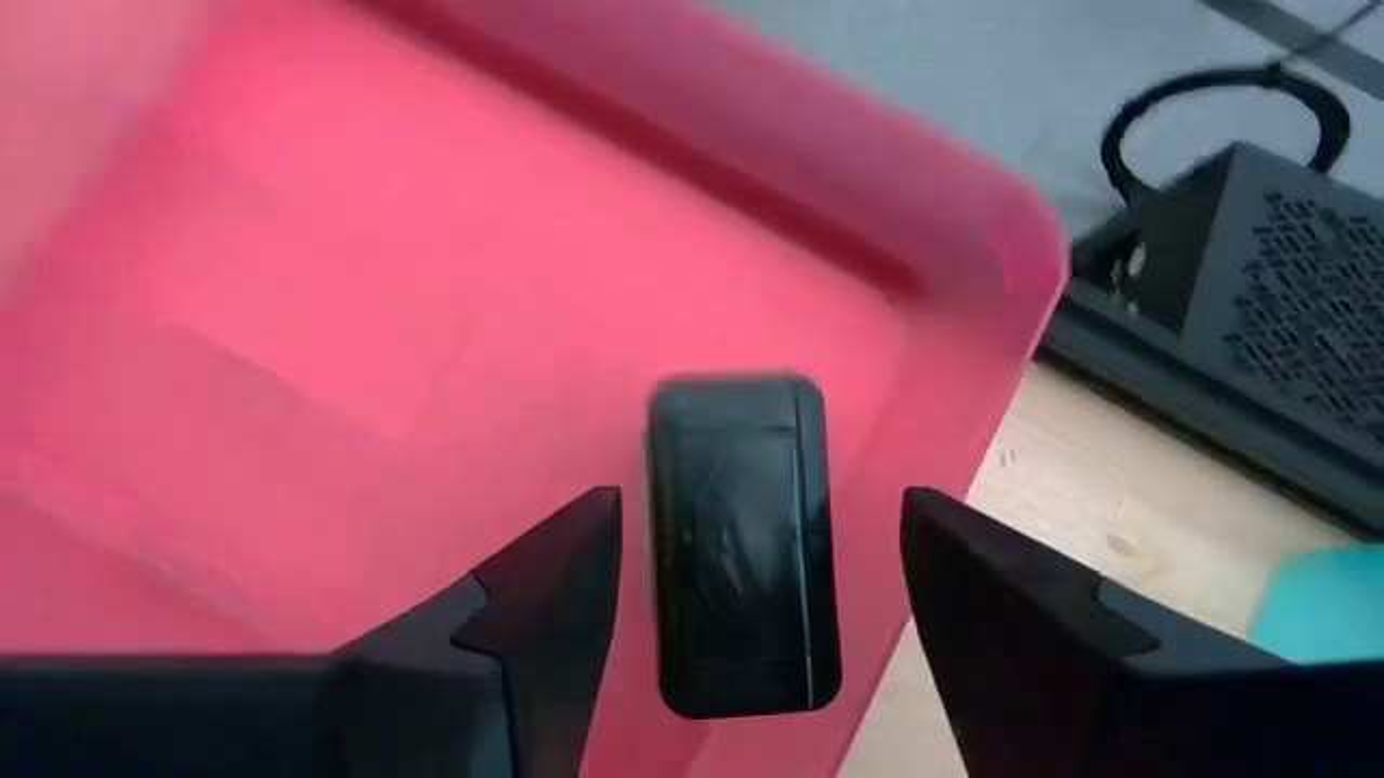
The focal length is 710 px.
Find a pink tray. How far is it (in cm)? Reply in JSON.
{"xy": [325, 370], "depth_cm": 19.9}
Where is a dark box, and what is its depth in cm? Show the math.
Pixel: (738, 539)
Endpoints: (735, 376), (752, 713)
Apparent size = sqrt((752 - 735)^2 + (713 - 376)^2) = 337 px
Actual size ≈ 5.4 cm
Depth = focal length * actual size / apparent size = 710 * 5.4 / 337 = 11.4 cm
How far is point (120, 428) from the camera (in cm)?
19.3
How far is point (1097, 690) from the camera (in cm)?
6.2
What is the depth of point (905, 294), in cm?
20.5
